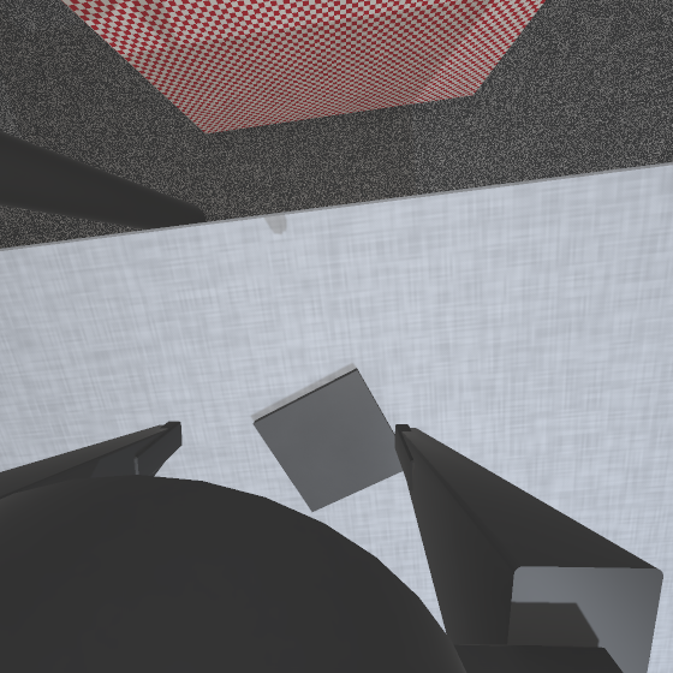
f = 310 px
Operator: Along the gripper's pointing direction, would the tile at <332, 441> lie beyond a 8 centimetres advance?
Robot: Yes
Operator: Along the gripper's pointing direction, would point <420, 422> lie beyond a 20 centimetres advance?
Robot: No
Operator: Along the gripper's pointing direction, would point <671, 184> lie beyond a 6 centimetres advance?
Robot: Yes
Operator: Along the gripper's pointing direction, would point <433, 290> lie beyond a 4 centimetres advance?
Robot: Yes
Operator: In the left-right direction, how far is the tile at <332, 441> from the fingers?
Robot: Right 1.4 centimetres
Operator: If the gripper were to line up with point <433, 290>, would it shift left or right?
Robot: Right
